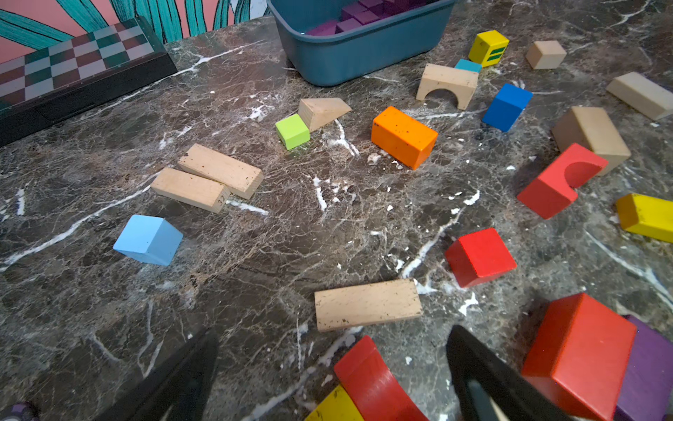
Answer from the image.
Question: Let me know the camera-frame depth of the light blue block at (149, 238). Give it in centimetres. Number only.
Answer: 18.7

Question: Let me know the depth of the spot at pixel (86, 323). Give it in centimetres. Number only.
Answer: 18.7

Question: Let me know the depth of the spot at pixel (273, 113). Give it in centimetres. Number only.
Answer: 30.1

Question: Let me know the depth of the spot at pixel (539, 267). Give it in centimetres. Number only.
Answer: 19.0

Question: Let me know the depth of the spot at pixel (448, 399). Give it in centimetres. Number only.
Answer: 15.2

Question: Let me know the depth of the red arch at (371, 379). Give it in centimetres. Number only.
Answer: 14.7

